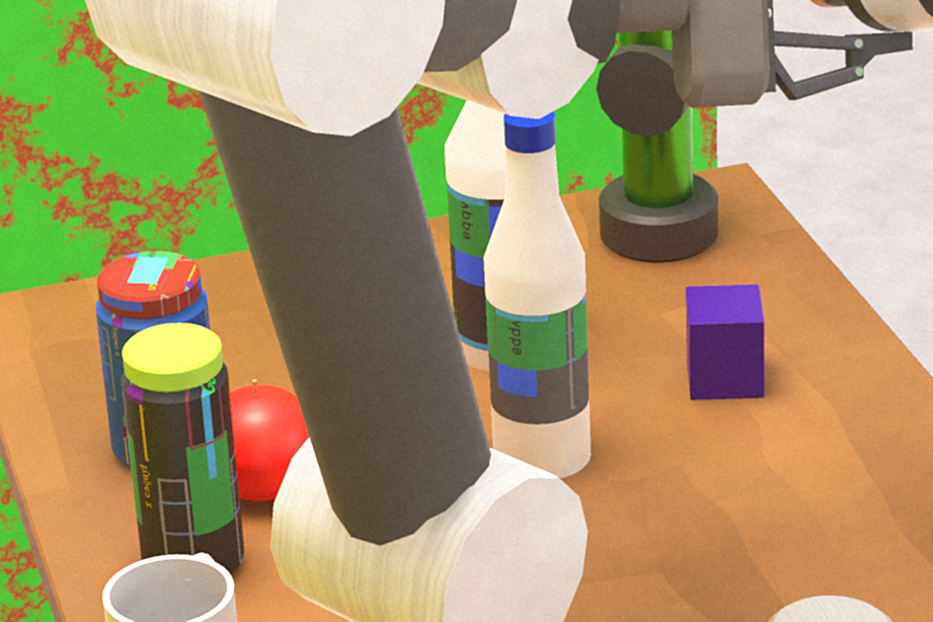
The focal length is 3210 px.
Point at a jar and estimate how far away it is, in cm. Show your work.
Location: (182, 445)
Opposite edges: (129, 455), (234, 445)
Apparent size = sqrt((234 - 129)**2 + (455 - 445)**2) = 105 px
Physical size ~ 6.0 cm
Distance = focal length * physical size / apparent size = 3210 * 6.0 / 105 = 183.4 cm
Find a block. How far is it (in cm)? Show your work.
Location: (725, 342)
Opposite edges: (725, 286), (725, 398)
Apparent size = 398 - 286 = 112 px
Physical size ~ 7.2 cm
Distance = focal length * physical size / apparent size = 3210 * 7.2 / 112 = 206.4 cm
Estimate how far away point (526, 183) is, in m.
1.87
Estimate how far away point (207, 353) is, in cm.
180.4
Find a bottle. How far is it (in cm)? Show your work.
Location: (536, 311)
Opposite edges: (486, 297), (585, 293)
Apparent size = sqrt((585 - 486)**2 + (297 - 293)**2) = 99 px
Physical size ~ 5.9 cm
Distance = focal length * physical size / apparent size = 3210 * 5.9 / 99 = 191.3 cm
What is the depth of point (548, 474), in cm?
152.0
